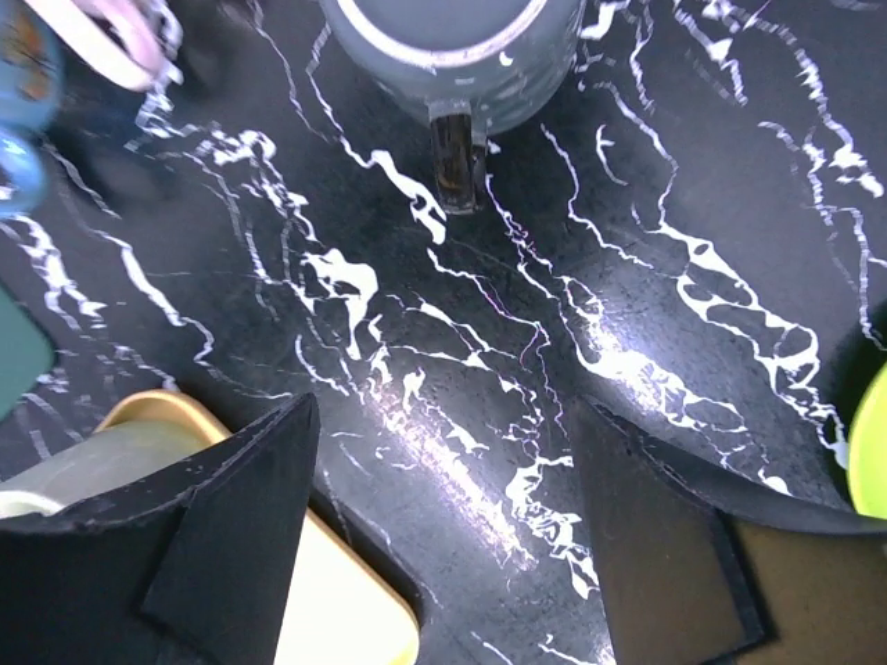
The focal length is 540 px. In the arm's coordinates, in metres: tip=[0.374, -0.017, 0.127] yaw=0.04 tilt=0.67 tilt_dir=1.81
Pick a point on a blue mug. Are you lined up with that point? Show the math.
Blue mug: at (29, 45)
Where the gripper would land if lowered vertically: (484, 325)
Error right in the image: about -0.208 m
Error up in the image: about 0.132 m
Image right, in the arm's axes = (cos(yaw), sin(yaw)) = (cos(0.04), sin(0.04)) = (0.999, 0.040)
Image up, in the arm's axes = (-sin(yaw), cos(yaw)) = (-0.040, 0.999)
Move = error right * image right + error up * image up = -0.208 * (0.999, 0.040) + 0.132 * (-0.040, 0.999) = (-0.213, 0.124) m
New position = tip + move = (0.374, -0.017) + (-0.213, 0.124) = (0.161, 0.107) m
Length of the move = sqrt((-0.213)^2 + 0.124^2) = 0.246 m
Lined up (within 0.02 m)? 0.246 >= 0.02, so no
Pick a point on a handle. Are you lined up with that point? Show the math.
Handle: at (20, 158)
Where the gripper would land if lowered vertically: (484, 325)
Error right in the image: about -0.217 m
Error up in the image: about 0.082 m
Image right, in the arm's axes = (cos(yaw), sin(yaw)) = (cos(0.04), sin(0.04)) = (0.999, 0.040)
Image up, in the arm's axes = (-sin(yaw), cos(yaw)) = (-0.040, 0.999)
Move = error right * image right + error up * image up = -0.217 * (0.999, 0.040) + 0.082 * (-0.040, 0.999) = (-0.220, 0.073) m
New position = tip + move = (0.374, -0.017) + (-0.220, 0.073) = (0.154, 0.056) m
Length of the move = sqrt((-0.220)^2 + 0.073^2) = 0.232 m
Lined up (within 0.02 m)? 0.232 >= 0.02, so no
